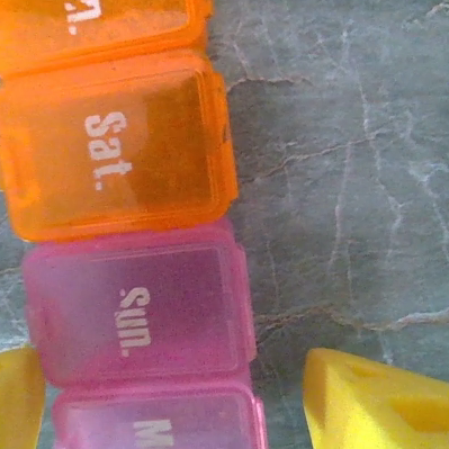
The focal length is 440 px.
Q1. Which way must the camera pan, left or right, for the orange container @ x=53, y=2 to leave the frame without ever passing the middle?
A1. right

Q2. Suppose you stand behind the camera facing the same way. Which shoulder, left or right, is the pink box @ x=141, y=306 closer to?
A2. left

